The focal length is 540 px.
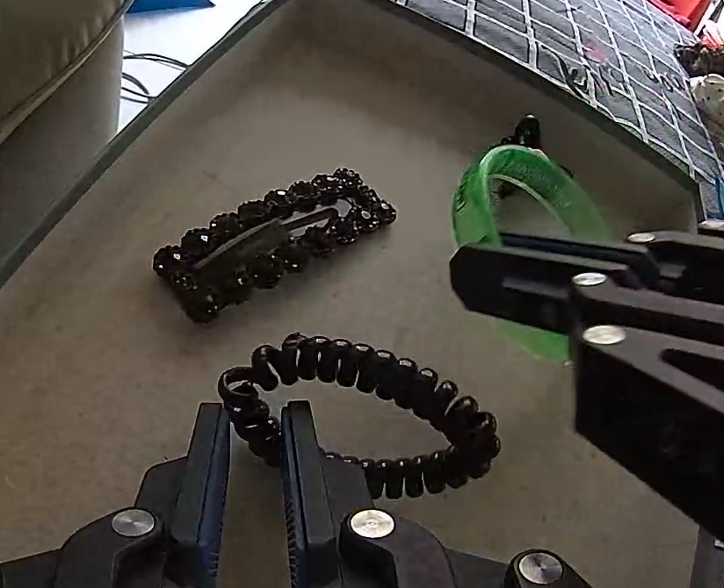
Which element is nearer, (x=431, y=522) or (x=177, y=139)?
(x=431, y=522)

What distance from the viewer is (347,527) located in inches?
3.01

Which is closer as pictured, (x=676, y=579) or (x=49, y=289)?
(x=49, y=289)

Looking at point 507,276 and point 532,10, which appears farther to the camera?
point 532,10

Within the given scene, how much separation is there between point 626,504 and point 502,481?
55 mm

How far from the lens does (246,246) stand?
0.514 ft

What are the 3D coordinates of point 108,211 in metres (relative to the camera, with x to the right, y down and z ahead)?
(-0.071, -0.023, 0.141)

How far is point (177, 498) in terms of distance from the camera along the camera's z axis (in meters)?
0.079

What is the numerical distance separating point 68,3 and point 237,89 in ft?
0.872

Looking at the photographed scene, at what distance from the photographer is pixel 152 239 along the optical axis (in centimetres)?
15.4

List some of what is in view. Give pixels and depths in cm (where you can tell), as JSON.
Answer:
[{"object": "black beaded hair clip", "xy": [275, 251], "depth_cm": 15.8}, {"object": "black spiral hair tie", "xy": [376, 409]}, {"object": "beige tray", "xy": [77, 383], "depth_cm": 12.6}]

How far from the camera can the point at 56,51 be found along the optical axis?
33.5 centimetres

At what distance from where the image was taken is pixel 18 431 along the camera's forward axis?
0.114 meters

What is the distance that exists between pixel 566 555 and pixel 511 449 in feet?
0.130

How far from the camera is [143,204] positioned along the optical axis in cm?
15.5

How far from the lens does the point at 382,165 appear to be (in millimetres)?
200

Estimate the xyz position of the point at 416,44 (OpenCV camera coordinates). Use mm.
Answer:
(28, -108, 220)

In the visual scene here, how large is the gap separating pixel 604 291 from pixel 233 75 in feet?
0.478
